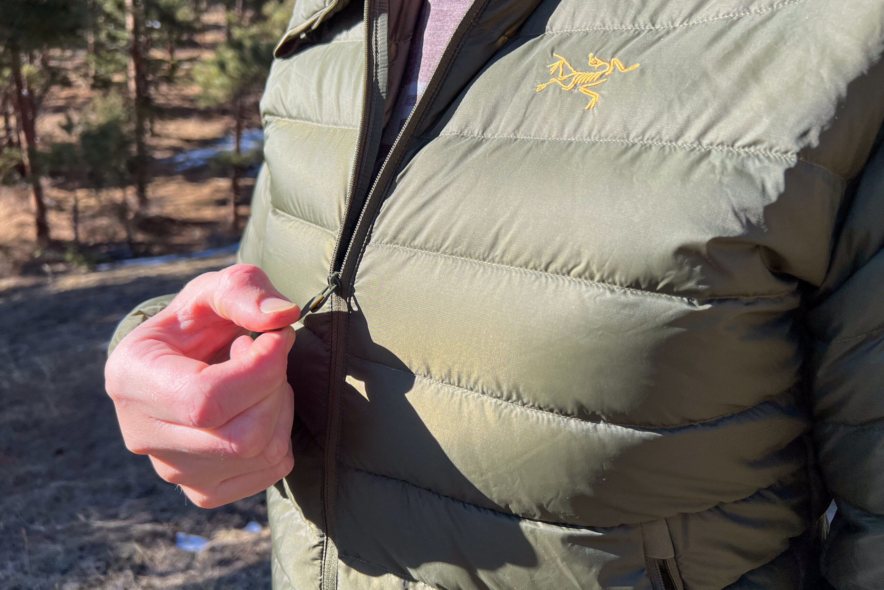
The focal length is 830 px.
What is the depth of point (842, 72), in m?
0.388
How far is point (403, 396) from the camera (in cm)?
48.0
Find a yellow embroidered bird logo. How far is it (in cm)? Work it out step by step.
Location: (583, 76)
Edges: (537, 86), (637, 66)
Size in pixels = sqrt((637 - 537)^2 + (86 - 66)^2) = 102 px
Physical size ≈ 5.6 cm
Distance = focal length * physical size / size in pixels = 830 * 5.6 / 102 = 45.6 cm
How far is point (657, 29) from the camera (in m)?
0.447
